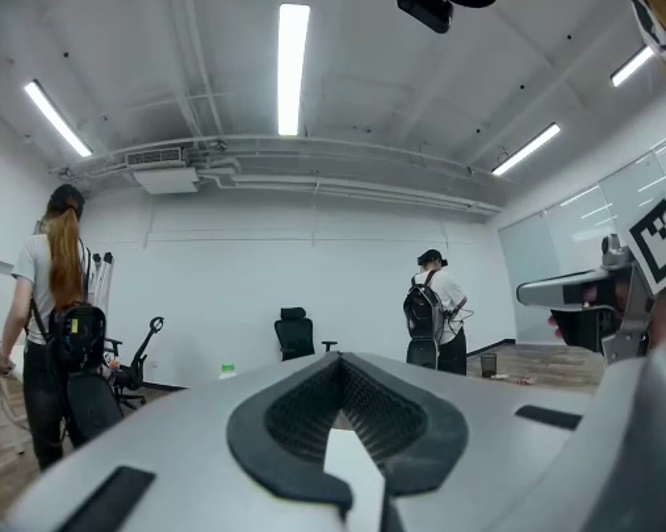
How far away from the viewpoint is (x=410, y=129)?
2.660 meters

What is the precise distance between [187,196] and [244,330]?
2258 mm

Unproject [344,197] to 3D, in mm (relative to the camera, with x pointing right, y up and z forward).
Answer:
(194, 1141, 3178)

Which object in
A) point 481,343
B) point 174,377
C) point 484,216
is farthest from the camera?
point 484,216

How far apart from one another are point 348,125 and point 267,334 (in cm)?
323.2

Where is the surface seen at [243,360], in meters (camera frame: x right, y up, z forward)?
(-1.154, -1.226, 2.314)

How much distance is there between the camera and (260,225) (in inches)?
109.40

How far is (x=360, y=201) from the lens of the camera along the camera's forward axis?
10.593 feet

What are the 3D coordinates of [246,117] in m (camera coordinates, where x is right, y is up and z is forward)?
(-1.180, 1.985, 2.157)

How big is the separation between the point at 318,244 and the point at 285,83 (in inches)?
80.24

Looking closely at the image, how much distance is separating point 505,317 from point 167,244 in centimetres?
624.2

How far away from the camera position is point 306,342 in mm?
2429

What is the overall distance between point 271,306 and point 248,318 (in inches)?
13.08

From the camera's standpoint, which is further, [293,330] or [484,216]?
[484,216]

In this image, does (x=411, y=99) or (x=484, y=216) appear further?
(x=484, y=216)

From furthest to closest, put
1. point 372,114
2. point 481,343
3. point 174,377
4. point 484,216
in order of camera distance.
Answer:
point 484,216 → point 481,343 → point 372,114 → point 174,377

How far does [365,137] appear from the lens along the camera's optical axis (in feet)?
9.432

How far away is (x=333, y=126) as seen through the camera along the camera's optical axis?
262.5 centimetres

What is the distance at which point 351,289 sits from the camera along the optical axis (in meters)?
2.830

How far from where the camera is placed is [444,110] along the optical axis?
2.298 metres

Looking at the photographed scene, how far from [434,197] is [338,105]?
6.611 feet

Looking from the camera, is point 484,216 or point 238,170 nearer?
point 238,170

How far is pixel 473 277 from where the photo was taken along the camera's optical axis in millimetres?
3325
